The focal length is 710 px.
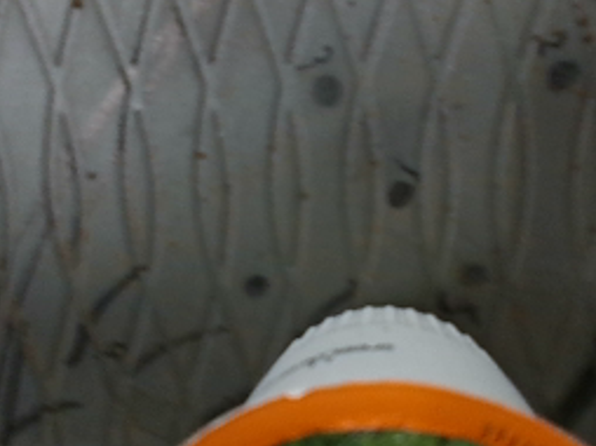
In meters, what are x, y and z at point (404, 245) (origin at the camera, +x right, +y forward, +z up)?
(0.015, 0.098, -0.003)

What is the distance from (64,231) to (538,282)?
65mm

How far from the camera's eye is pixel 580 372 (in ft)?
0.326

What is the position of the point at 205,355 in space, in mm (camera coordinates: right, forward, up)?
(-13, 103, -19)

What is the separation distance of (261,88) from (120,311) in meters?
0.037

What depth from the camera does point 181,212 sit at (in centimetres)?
9.9

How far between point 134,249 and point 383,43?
1.73 inches

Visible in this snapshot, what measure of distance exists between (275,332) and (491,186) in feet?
0.118

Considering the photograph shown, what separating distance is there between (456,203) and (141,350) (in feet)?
0.160

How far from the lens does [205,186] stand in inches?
3.85

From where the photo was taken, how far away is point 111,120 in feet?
0.318

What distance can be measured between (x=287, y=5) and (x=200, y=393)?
0.055 metres

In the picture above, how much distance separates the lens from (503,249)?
0.317 feet

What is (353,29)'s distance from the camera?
92mm

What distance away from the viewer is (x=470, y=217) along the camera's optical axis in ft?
0.315

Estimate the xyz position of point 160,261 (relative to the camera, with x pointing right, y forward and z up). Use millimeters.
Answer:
(-19, 101, -5)

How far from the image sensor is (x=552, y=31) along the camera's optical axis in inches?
3.56

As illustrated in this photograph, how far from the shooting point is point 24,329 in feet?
0.341
